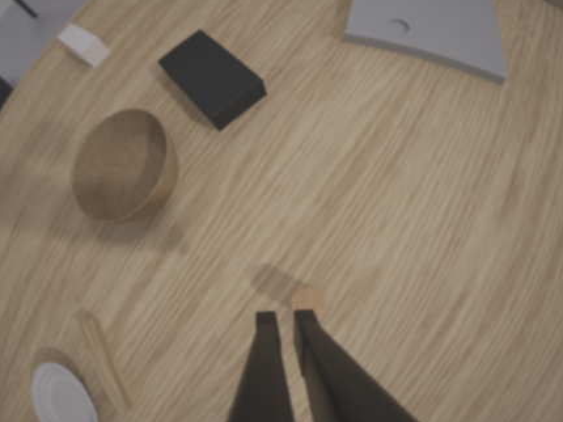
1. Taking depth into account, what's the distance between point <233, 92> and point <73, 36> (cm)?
around 21.1 cm
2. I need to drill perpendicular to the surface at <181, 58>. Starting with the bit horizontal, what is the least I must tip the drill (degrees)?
around 90°
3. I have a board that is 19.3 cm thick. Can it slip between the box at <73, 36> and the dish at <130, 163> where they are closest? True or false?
false
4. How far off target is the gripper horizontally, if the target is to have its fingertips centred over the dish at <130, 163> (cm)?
around 14.7 cm
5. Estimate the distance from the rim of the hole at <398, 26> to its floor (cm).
around 0.3 cm
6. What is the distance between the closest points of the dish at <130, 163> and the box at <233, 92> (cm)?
around 2.6 cm
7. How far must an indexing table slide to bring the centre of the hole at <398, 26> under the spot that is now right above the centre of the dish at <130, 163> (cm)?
around 22.9 cm
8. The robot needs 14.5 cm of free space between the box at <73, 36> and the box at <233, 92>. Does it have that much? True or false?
false
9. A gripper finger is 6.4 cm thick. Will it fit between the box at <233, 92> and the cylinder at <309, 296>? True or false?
true
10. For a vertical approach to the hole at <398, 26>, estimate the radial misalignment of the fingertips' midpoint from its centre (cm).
around 21.8 cm
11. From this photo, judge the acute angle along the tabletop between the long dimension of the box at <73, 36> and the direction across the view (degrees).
around 40°
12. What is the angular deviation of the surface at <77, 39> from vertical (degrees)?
around 89°
